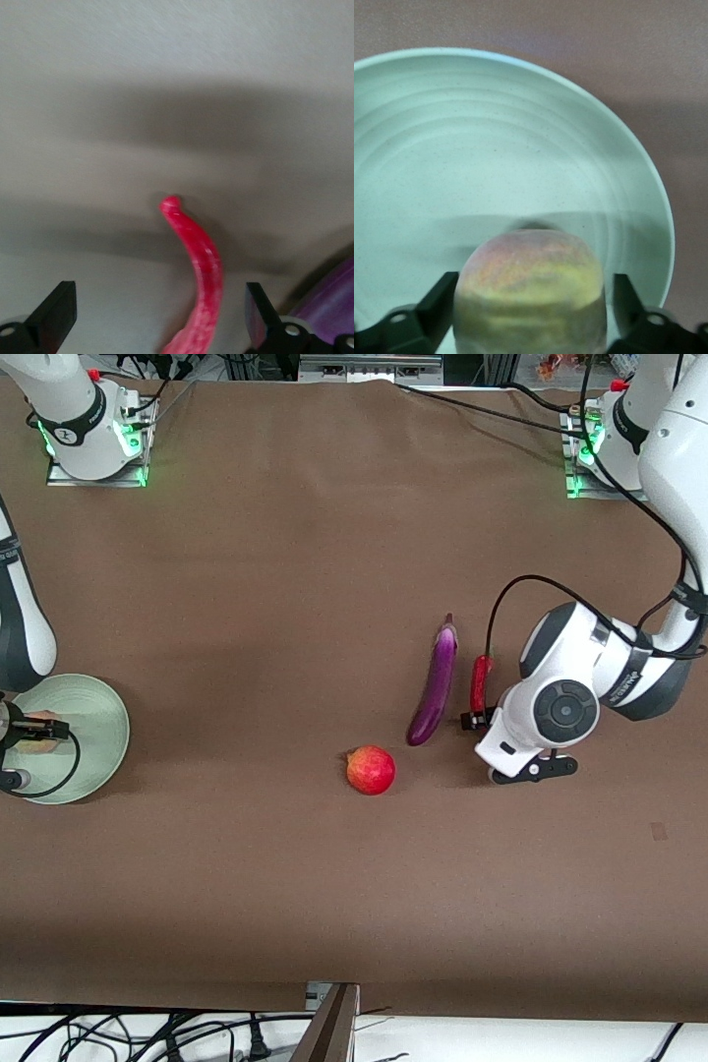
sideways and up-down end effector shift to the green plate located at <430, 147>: 2 in left, then 3 in up
